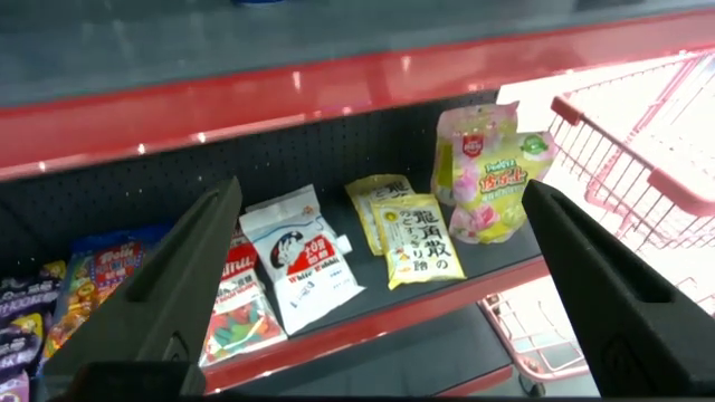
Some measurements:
Operator: Would you mind estimating how wide the plastic-lidded yellow crisp tube located at (420, 255) is? In metres, please. Tell me briefly.
Robot: The width of the plastic-lidded yellow crisp tube located at (420, 255) is 0.123 m.
Operator: Estimate the camera's range to the cart. In metres, please. Tell me briefly.
Robot: In this image, the depth of the cart is roughly 0.548 m.
